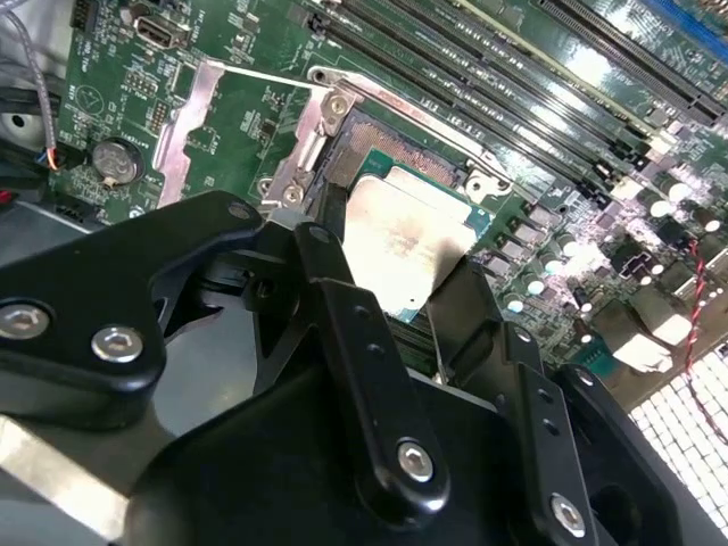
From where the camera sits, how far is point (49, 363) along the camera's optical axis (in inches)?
2.16

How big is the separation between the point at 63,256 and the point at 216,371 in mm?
142

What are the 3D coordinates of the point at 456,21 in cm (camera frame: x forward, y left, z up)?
(16.9, -3.6, 9.4)

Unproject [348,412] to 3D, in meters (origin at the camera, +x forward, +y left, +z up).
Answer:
(0.067, 0.002, -0.021)

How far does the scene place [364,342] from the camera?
0.079 meters

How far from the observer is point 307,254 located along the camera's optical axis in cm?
10.1

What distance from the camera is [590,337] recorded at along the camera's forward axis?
9.33 inches

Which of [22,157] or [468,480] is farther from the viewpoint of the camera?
[22,157]

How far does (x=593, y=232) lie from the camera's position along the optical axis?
21.6cm

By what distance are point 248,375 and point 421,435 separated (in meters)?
0.158

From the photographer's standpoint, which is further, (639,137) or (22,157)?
(22,157)

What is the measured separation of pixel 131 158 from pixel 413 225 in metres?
0.140

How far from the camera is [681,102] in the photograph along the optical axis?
0.178 m

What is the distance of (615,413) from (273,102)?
0.168 metres

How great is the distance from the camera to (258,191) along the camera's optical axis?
214mm

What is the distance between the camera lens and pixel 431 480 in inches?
2.38

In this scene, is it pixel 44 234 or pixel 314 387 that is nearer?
pixel 314 387

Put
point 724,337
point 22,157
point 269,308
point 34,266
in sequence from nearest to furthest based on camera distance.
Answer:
point 34,266, point 269,308, point 724,337, point 22,157

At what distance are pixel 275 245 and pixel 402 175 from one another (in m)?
0.049

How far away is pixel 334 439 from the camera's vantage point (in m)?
0.067

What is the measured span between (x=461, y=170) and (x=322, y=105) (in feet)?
0.219

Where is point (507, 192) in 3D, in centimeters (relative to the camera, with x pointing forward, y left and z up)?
(20.7, -6.7, 3.6)

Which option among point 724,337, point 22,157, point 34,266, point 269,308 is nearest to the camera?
point 34,266
